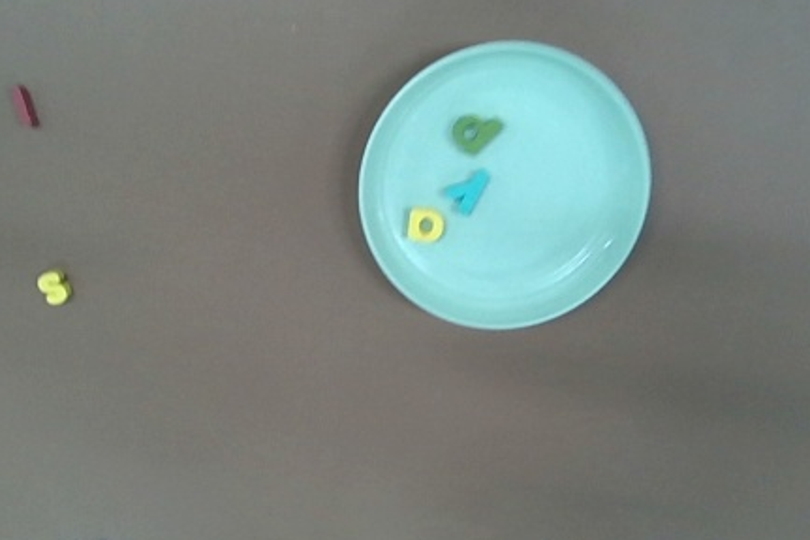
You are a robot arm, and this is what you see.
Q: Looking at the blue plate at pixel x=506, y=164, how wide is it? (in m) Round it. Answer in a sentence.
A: The physical width of the blue plate at pixel x=506, y=164 comes out to 0.20 metres.
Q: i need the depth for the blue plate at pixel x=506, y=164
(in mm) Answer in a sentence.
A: From the viewpoint of this photo, the blue plate at pixel x=506, y=164 is 514 millimetres away.
